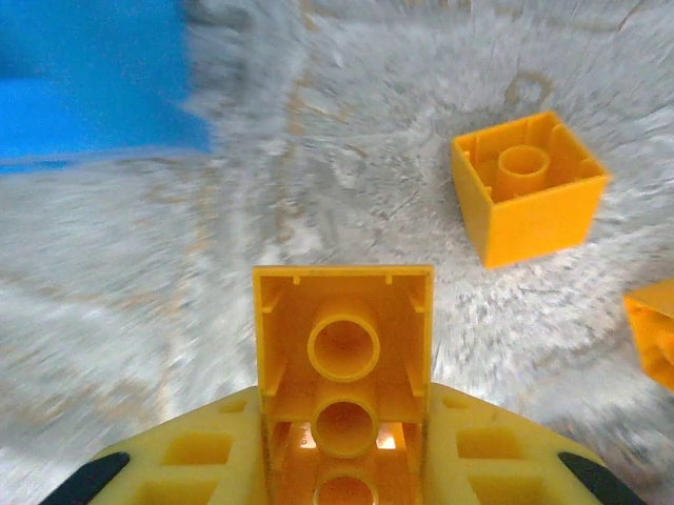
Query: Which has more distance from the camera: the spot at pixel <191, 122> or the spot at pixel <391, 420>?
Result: spot at pixel <191, 122>
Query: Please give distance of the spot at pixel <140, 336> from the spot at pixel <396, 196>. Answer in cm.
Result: 10
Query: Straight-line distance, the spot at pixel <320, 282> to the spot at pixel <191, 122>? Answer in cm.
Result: 5
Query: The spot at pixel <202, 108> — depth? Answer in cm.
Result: 13
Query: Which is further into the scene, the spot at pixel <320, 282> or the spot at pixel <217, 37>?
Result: spot at pixel <217, 37>
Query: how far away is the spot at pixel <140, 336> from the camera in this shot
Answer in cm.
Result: 15
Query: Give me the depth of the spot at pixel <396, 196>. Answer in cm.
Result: 14
